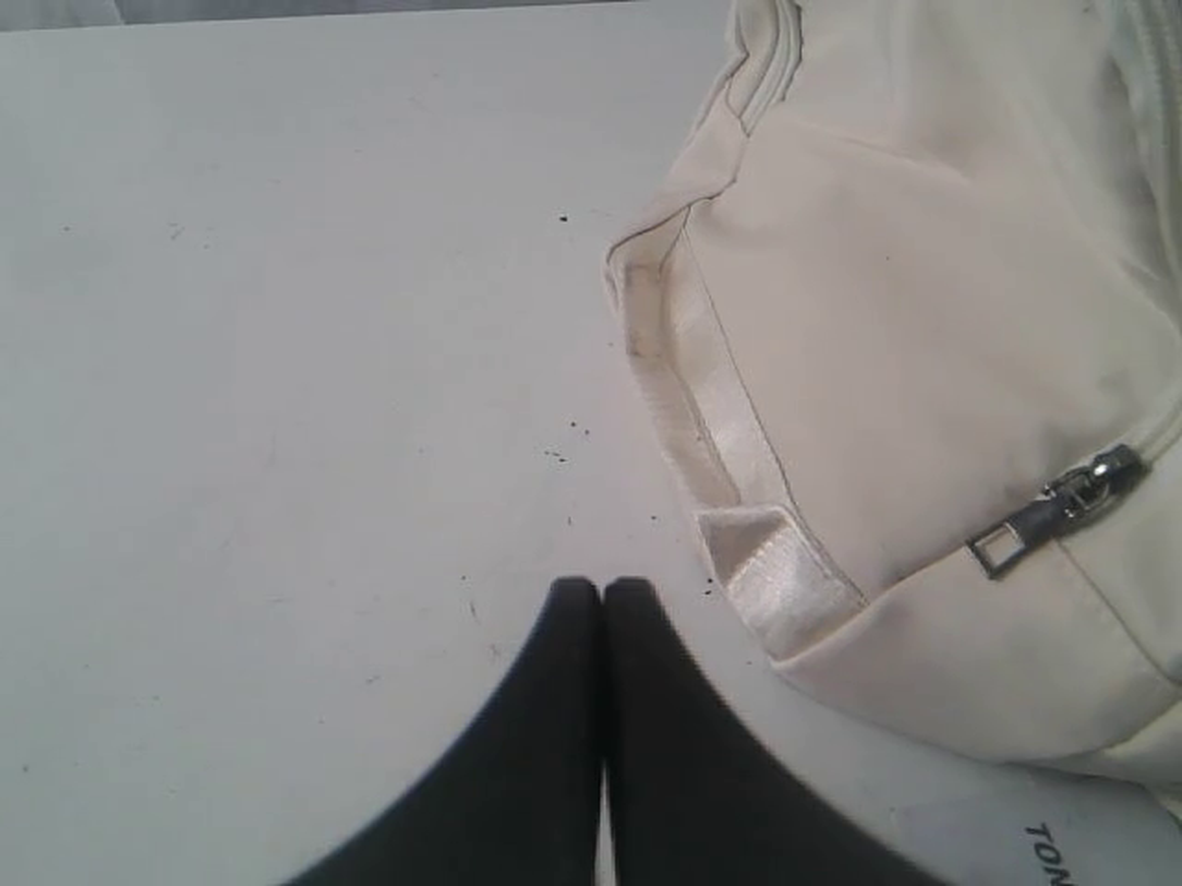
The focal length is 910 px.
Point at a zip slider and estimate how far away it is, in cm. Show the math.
Location: (1081, 497)
Opposite edges: (1045, 488), (1072, 530)
Apparent span = √((1072 − 1045)² + (530 − 488)²) = 50 px
True span ≈ 1.1 cm
Distance = focal length × true span ÷ apparent span = 910 × 1.1 ÷ 50 = 20.0 cm
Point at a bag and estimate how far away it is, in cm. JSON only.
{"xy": [896, 281], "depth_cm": 27.1}
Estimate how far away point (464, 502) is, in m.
0.312
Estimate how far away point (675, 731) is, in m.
0.080
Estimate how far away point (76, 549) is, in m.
0.303
